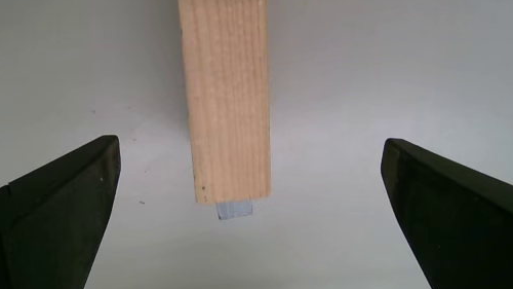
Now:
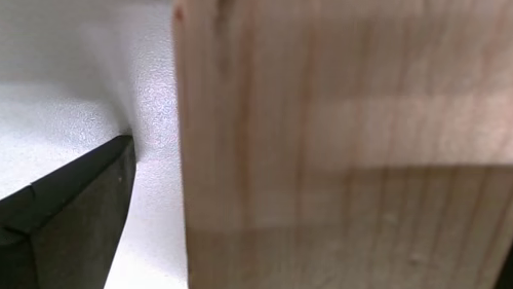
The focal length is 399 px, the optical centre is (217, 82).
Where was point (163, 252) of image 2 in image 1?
[178, 121]
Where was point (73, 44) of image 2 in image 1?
[136, 7]
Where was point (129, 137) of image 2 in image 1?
on the gripper
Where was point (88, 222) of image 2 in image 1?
on the gripper
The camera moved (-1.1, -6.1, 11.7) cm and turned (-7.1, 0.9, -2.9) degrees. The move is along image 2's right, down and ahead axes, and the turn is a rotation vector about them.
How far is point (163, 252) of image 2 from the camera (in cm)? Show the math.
Match in image 1: (178, 121)
Lens distortion: small
Corrected for the turn = (178, 121) rotated by (7.1, -0.9, 2.9) degrees = (171, 69)
Shift in y = 69 - 252 = -183 px
Pixels from centre = 69 - 82 = -13 px
Depth = (focal length * move down - pixels from centre * move ahead) / shift = (399 * (-6.1) - (-13) * 11.7) / (-183) = (-2433.9 - (-152.1)) / (-183) = -2281.8 / (-183) = 12.5 cm
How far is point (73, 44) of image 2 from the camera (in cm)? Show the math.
Match in image 1: (136, 7)
Lens distortion: small
Corrected for the turn = (136, 7) rotated by (7.1, -0.9, 2.9) degrees = (132, -50)
Shift in y = -50 - 44 = -94 px
Pixels from centre = -50 - 82 = -132 px
Depth = (focal length * move down - pixels from centre * move ahead) / shift = (399 * (-6.1) - (-132) * 11.7) / (-94) = (-2433.9 - (-1544.4)) / (-94) = -889.5 / (-94) = 9.5 cm
